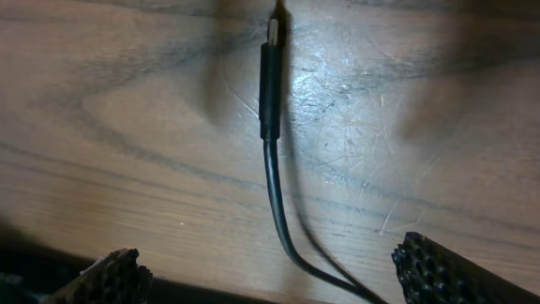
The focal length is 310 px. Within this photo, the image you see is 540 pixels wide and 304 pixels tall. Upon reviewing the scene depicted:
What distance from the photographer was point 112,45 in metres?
0.105

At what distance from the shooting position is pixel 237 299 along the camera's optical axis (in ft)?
0.765

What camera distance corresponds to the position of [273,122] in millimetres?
92

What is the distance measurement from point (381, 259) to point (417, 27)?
0.117 m

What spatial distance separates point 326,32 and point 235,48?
0.094ft

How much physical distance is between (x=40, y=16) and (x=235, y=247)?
143mm

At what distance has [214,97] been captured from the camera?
111mm

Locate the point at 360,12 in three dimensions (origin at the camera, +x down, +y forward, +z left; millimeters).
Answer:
(-38, 84, -24)

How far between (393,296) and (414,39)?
0.502ft

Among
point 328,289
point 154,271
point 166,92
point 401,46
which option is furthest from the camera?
point 154,271

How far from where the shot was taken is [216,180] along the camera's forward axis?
0.468ft

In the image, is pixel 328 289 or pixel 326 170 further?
pixel 328 289

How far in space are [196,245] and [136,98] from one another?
0.347 feet

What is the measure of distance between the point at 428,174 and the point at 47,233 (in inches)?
10.32

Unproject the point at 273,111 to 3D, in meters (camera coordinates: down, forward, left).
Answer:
(-0.012, 0.090, -0.001)

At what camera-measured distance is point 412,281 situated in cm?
9.0

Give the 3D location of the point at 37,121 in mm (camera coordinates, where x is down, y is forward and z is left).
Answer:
(-15, 140, 112)

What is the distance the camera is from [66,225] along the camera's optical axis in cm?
21.0

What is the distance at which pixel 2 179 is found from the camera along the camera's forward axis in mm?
184

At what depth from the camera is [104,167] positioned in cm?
15.4

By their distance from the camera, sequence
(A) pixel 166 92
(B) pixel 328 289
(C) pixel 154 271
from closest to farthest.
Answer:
(A) pixel 166 92
(B) pixel 328 289
(C) pixel 154 271

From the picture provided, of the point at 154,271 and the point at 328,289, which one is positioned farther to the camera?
the point at 154,271
